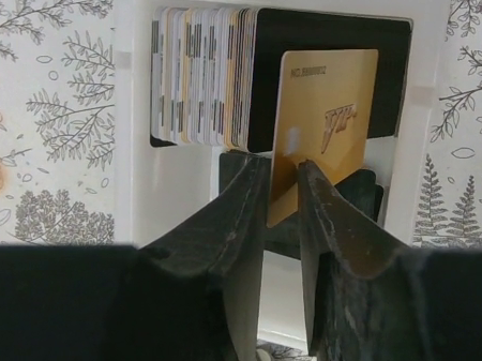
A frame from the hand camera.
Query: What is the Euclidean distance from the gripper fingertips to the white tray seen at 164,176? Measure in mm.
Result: 77 millimeters away.
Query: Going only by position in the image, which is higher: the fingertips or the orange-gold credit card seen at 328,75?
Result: In the image, the orange-gold credit card seen at 328,75 appears higher than the fingertips.
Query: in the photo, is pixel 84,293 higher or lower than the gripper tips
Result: In the photo, pixel 84,293 appears lower than the gripper tips.
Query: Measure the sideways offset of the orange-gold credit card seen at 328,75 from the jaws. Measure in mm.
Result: 16 millimeters to the right, more or less.
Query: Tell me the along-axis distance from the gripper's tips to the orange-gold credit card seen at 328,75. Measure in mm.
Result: 30 millimeters more.
